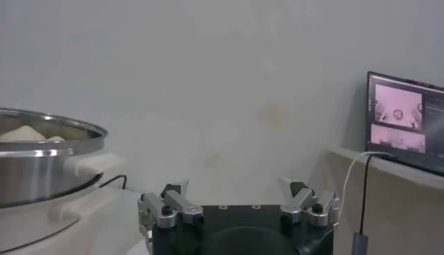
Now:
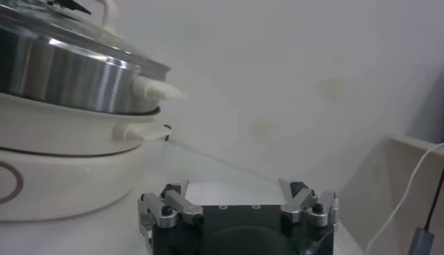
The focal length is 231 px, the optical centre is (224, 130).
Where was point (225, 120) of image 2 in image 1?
[179, 158]
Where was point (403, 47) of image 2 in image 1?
[322, 72]
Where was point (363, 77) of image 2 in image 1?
[295, 101]
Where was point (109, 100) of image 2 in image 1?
[44, 187]
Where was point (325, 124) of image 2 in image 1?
[270, 147]
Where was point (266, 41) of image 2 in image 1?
[205, 81]
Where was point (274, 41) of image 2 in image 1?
[212, 80]
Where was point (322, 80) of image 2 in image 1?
[261, 108]
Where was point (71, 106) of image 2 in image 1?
[0, 205]
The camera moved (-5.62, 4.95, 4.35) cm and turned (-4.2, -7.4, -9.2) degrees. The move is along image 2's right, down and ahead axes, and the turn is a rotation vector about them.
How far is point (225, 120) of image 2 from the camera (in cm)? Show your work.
In image 1: (179, 158)
Lens distortion: small
Corrected for the turn = (179, 158) rotated by (4.2, 7.4, 9.2) degrees = (207, 136)
Disparity in x = 207 - 225 = -18 px
Pixels from centre = 207 - 224 = -17 px
Depth = (focal length × move right - pixels from centre × move ahead) / disparity = (231 × (-5.62) - (-17) × 4.35) / (-18) = (-1298.22 - (-73.95)) / (-18) = -1224.27 / (-18) = 68.0 cm
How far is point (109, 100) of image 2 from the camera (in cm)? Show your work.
In image 1: (44, 187)
Lens distortion: small
Corrected for the turn = (44, 187) rotated by (4.2, 7.4, 9.2) degrees = (85, 141)
Disparity in y = 141 - 100 = 41 px
Pixels from centre = 141 - 130 = 11 px
Depth = (focal length × move down - pixels from centre × move ahead) / disparity = (231 × 4.95 - 11 × 4.35) / 41 = (1143.45 - 47.85) / 41 = 1095.6 / 41 = 26.7 cm
